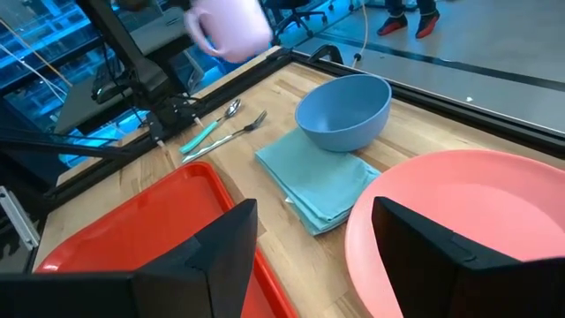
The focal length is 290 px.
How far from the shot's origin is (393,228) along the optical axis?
87mm

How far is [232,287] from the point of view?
0.07 m

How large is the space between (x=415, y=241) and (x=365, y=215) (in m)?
0.28

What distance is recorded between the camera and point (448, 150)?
358mm

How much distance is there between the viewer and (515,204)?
298 mm

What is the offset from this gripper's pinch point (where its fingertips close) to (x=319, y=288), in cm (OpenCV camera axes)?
(2.4, 12.2, 20.3)

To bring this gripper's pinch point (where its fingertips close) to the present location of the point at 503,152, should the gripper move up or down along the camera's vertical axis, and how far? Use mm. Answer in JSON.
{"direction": "up", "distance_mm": 28}

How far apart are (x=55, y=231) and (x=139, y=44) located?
0.72 metres

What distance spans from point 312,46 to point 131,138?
2874 mm

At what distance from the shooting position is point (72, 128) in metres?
0.92

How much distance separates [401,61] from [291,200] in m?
2.33

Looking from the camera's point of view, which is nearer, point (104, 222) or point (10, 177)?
point (104, 222)

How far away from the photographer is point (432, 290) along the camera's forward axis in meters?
0.07

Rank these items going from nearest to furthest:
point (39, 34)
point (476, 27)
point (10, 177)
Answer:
1. point (10, 177)
2. point (476, 27)
3. point (39, 34)

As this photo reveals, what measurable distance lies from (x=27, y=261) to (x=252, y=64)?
2.355 feet

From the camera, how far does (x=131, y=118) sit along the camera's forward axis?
92.2 centimetres

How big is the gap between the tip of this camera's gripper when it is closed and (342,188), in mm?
291

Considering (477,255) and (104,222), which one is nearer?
(477,255)

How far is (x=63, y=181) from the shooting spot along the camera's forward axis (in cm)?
73.2

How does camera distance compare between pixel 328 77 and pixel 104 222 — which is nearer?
pixel 104 222

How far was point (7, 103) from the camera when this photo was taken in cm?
276.7

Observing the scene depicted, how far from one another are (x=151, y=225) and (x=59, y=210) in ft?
1.10

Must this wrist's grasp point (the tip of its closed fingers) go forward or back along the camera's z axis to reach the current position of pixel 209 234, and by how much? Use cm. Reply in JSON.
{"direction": "back", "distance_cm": 3.5}

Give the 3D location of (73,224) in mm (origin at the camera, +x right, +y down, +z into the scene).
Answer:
(-448, 135, 591)

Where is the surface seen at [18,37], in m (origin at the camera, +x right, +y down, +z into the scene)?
(-2.624, -1.197, 2.763)

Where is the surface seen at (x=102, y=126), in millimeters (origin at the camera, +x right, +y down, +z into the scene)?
(-627, -113, 960)

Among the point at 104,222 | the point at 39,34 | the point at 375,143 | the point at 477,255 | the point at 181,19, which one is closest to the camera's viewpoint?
the point at 477,255
